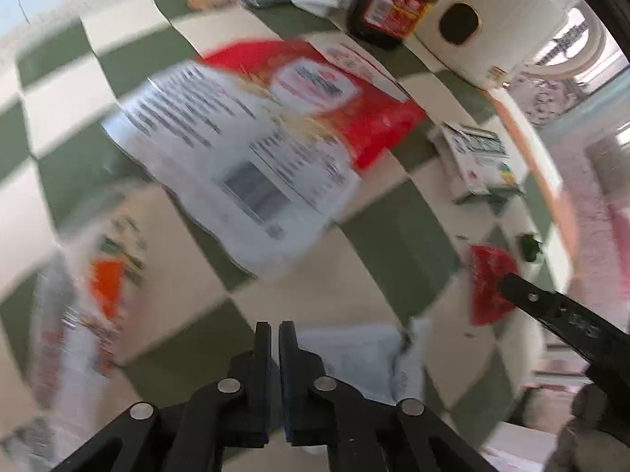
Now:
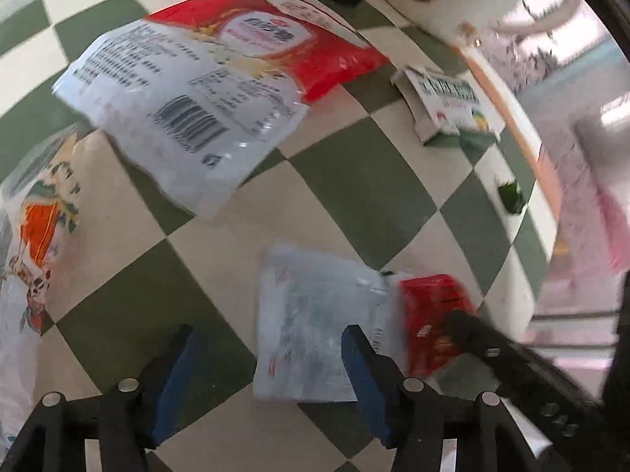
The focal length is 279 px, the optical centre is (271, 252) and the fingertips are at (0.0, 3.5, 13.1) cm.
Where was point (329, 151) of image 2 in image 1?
[375, 217]
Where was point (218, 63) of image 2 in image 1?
[274, 123]
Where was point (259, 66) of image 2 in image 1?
[312, 126]
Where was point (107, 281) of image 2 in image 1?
[172, 331]
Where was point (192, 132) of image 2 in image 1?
[259, 204]
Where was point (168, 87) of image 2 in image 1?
[230, 151]
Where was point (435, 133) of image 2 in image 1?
[466, 193]
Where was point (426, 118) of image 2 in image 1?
[459, 177]
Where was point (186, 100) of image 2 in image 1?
[249, 167]
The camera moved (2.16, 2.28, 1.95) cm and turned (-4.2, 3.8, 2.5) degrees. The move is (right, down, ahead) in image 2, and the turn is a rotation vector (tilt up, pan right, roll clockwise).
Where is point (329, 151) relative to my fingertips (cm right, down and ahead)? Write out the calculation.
In image 1: (375, 217)
Lens distortion: too large to triangulate
Estimated depth ≈ 16.9 cm
Right of the camera ≈ 3.8 cm
Down from the camera ≈ -6.6 cm
From the fingertips = (right, down, depth) - fingertips = (3.8, -6.6, 16.9) - (0.0, 3.5, 13.1) = (3.8, -10.1, 3.8) cm
Would closing now pinch that exact spot? no
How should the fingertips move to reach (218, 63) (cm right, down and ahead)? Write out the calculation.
In image 1: (274, 123)
Lens distortion: too large to triangulate
Estimated depth ≈ 15.4 cm
Right of the camera ≈ -3.5 cm
Down from the camera ≈ -12.8 cm
From the fingertips = (right, down, depth) - fingertips = (-3.5, -12.8, 15.4) - (0.0, 3.5, 13.1) = (-3.5, -16.3, 2.3) cm
Would closing now pinch that exact spot? no
